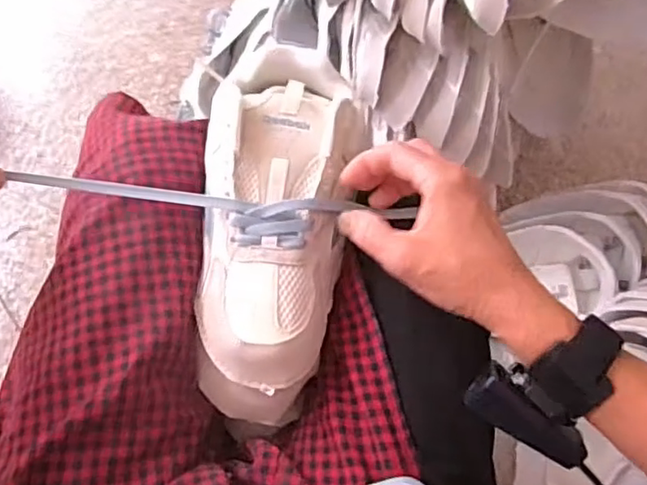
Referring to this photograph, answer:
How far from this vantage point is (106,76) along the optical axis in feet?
3.477

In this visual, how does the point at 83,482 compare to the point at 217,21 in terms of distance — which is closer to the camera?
the point at 83,482

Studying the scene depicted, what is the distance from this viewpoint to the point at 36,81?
1.065 metres

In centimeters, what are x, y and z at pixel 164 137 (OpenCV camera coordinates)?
(-12.0, -7.9, 45.8)

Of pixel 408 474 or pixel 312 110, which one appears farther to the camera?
pixel 312 110

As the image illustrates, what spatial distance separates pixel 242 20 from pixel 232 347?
660 millimetres

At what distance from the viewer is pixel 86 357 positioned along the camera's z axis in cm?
38.5

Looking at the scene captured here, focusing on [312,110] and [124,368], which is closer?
[124,368]

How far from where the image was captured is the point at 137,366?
38.2 centimetres

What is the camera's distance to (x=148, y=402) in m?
0.388

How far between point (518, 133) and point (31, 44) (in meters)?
0.927

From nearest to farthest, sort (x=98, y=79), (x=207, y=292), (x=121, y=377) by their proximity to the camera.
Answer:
(x=121, y=377)
(x=207, y=292)
(x=98, y=79)

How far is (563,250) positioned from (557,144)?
26.1 cm

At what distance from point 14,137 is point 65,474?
0.788 meters

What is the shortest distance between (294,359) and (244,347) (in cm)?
3.3

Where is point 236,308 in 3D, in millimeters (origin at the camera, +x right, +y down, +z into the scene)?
(-57, 43, 400)

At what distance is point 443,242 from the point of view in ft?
1.158

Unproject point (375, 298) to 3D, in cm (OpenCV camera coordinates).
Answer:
(3.6, 3.8, 42.2)

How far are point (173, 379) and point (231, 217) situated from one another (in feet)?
0.380

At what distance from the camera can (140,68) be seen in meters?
1.112

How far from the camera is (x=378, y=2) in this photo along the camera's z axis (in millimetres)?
681

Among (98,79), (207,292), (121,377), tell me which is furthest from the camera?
(98,79)

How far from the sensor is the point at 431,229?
1.172 feet
